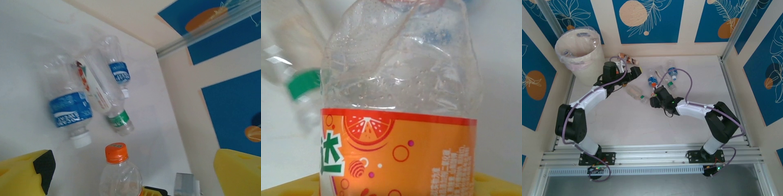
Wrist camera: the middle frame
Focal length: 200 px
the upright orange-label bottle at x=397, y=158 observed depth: 54 mm
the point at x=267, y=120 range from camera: 199 mm
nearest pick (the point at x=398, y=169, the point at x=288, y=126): The point at x=398, y=169
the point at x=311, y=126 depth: 138 mm
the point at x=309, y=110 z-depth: 141 mm
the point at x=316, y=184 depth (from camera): 73 mm
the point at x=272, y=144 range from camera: 190 mm
